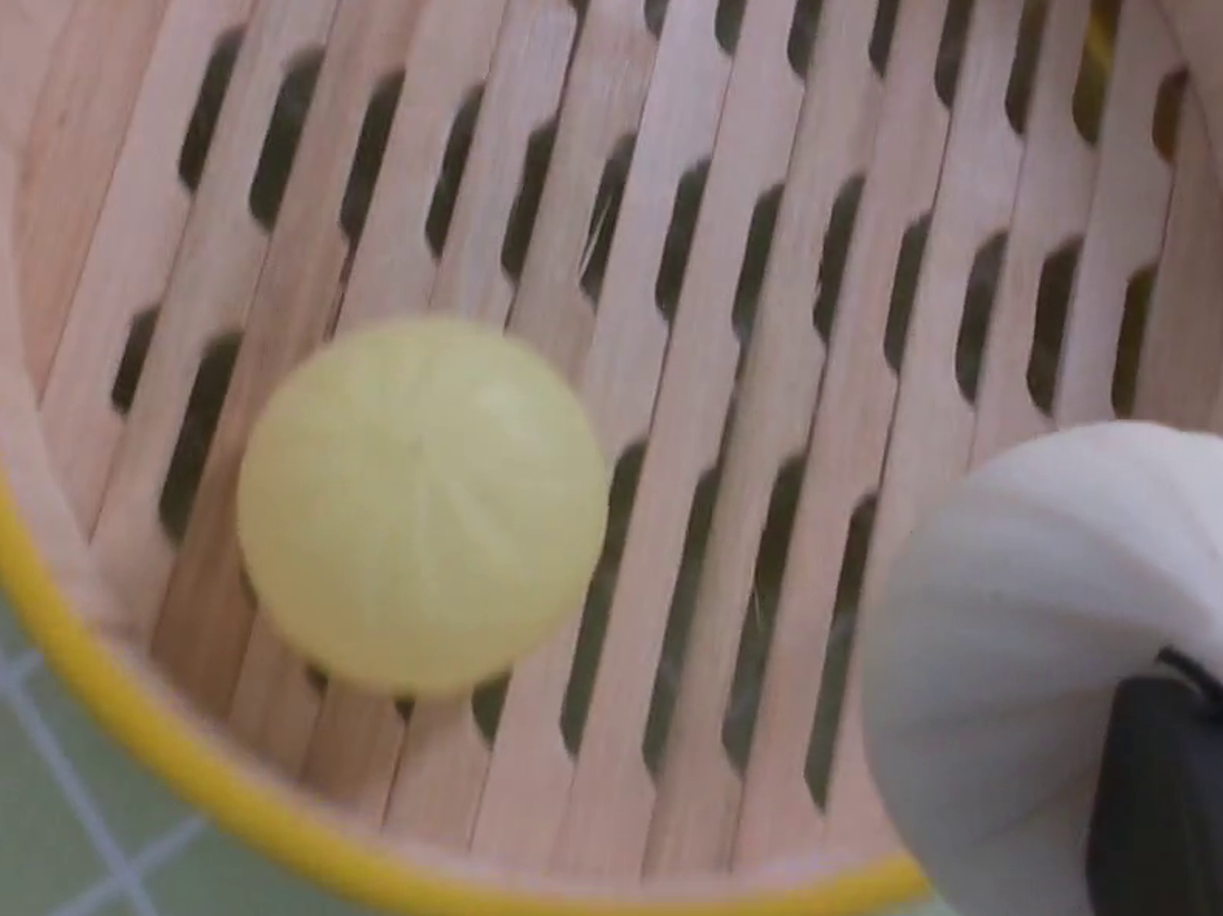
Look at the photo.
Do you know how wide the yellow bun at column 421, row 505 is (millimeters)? Probably around 57 mm.
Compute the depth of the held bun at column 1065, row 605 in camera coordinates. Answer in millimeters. About 107 mm from the camera.
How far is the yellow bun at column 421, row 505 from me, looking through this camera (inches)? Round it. Around 8 in.
